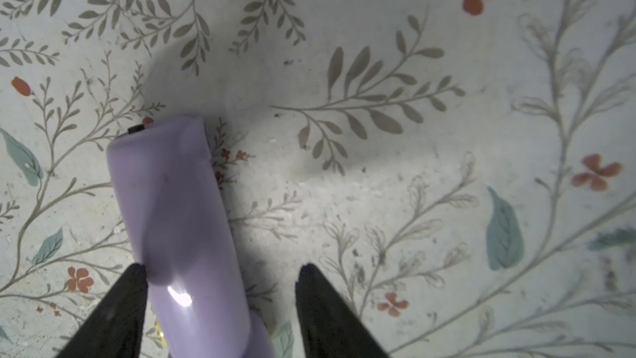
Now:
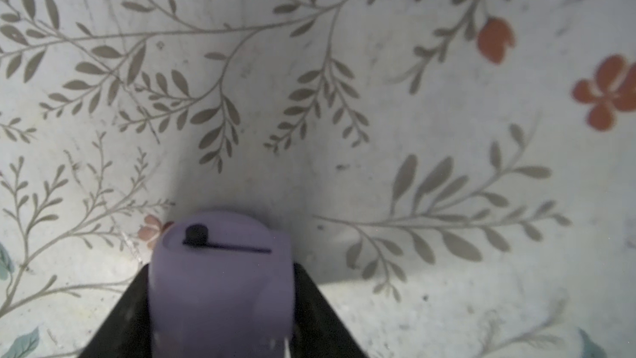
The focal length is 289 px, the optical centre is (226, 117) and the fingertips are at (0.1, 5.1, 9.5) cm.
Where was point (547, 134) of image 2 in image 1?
[436, 21]
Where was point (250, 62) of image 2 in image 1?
out of view
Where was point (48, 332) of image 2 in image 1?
[69, 231]
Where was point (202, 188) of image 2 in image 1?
[184, 91]
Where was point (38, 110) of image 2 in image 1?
[61, 37]
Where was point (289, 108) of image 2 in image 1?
[244, 18]
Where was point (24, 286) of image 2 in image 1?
[51, 190]
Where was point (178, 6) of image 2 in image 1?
out of view
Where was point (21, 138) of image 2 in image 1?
[48, 62]
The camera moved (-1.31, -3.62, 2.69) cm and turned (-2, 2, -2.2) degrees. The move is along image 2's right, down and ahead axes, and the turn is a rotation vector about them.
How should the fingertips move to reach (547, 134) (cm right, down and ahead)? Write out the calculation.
Match in image 1: (436, 21)
Lens distortion: small
With the camera's turn undone = (436, 21) rotated by (2, -2, 2.2) degrees = (427, 20)
Disparity in x = 427 - 547 = -120 px
Pixels from centre = 427 - 226 = 201 px
Depth = (focal length * move right - pixels from centre * move ahead) / disparity = (289 * (-1.31) - 201 * 2.69) / (-120) = (-378.59 - 540.69) / (-120) = -919.28 / (-120) = 7.7 cm
Right of the camera = (x - centre x) * depth / focal length = (547 - 226) * 7.7 / 289 = 8.6 cm
Down from the camera = (y - centre y) * depth / focal length = (134 - 117) * 7.7 / 289 = 0.5 cm
From the fingertips = (right, down, depth) - fingertips = (8.6, 0.5, 7.7) - (0.1, 5.1, 9.5) = (8.5, -4.6, -1.8) cm
Is that point where the fingertips would close? no
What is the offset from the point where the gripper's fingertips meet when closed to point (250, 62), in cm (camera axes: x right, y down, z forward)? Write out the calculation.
Match in image 1: out of view, so can't triangulate
Depth by eye ~ 8.0 cm
Right of the camera = (x - centre x) * depth / focal length = (250 - 226) * 8.0 / 289 = 0.7 cm
Down from the camera = (y - centre y) * depth / focal length = (62 - 117) * 8.0 / 289 = -1.5 cm
From the fingertips = (right, down, depth) - fingertips = (0.7, -1.5, 8.0) - (0.1, 5.1, 9.5) = (0.6, -6.6, -1.5) cm
Is that point where the fingertips would close? no
